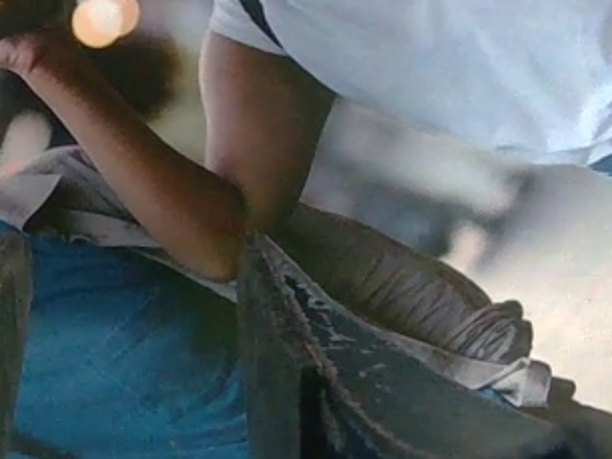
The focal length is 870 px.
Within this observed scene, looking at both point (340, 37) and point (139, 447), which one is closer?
point (340, 37)

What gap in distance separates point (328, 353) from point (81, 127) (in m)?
0.07

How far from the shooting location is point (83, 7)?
131mm

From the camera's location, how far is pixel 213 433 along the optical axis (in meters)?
0.18

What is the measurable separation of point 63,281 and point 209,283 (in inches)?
1.07

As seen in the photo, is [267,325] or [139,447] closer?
[267,325]

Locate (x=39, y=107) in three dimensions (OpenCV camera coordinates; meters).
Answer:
(-0.044, -0.020, 0.137)

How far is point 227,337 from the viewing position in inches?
6.67

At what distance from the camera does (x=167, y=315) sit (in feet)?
0.54

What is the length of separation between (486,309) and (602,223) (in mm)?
28

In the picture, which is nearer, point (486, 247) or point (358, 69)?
point (358, 69)

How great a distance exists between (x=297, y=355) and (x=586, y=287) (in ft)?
0.36

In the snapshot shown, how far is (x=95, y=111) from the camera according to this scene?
140 mm

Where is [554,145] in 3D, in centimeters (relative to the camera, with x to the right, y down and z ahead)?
(4.5, -1.6, 16.8)

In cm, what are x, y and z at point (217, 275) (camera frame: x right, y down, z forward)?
(-1.7, 0.8, 16.1)

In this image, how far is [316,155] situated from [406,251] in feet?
0.09

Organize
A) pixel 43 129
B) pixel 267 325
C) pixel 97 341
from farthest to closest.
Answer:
pixel 97 341 → pixel 43 129 → pixel 267 325

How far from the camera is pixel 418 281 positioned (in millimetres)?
175

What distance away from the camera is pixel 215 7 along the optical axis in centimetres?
13.8

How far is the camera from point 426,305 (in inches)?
7.04

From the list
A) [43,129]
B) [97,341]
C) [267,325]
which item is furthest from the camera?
[97,341]

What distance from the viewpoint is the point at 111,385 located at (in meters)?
0.17

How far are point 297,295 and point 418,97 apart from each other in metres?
0.06
